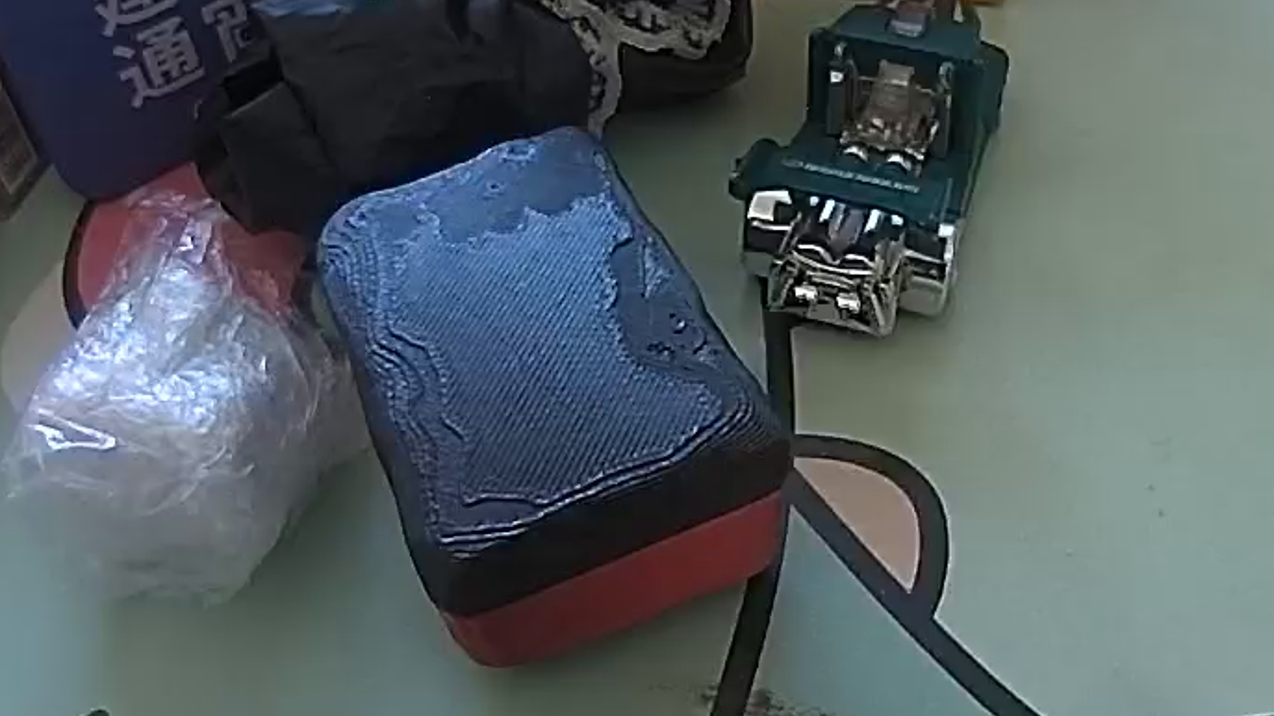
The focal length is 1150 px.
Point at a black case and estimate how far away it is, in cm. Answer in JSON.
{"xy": [560, 405], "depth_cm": 11.4}
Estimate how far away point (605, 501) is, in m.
0.108
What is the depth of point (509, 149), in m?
0.138
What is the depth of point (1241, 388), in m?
0.150
